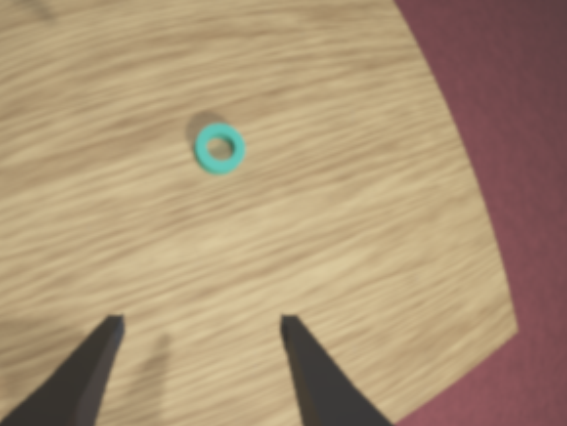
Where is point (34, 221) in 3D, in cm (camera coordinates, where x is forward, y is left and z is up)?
(37.6, 25.9, -0.8)

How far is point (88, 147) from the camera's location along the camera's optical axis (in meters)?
0.409

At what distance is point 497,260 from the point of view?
58.7cm

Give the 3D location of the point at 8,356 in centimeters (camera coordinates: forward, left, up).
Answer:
(34.3, 28.1, -15.1)

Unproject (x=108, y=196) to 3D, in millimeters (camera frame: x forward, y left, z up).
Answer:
(408, 184, 18)

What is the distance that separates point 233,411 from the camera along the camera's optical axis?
41.7cm

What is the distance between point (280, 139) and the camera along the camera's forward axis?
48.8 centimetres

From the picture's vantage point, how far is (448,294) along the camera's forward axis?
0.542 meters

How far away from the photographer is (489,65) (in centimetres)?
178.3

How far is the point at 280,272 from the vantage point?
0.461 meters

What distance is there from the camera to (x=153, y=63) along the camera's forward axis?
44.9 centimetres

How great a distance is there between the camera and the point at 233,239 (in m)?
0.449
